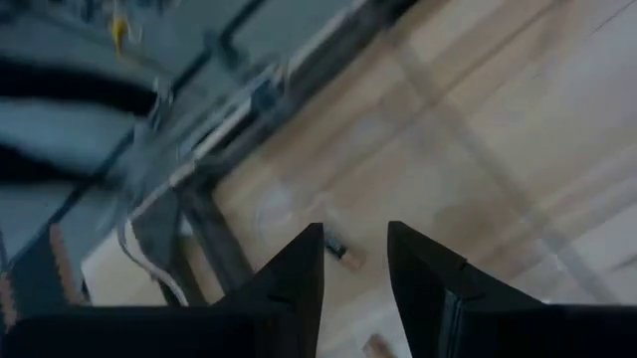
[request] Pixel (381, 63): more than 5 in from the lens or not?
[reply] Yes.
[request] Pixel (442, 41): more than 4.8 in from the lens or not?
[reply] Yes.
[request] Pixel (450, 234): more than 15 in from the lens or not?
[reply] No.
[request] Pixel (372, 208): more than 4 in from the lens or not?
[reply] Yes.
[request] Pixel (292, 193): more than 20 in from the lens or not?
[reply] No.
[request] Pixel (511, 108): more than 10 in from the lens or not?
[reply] No.
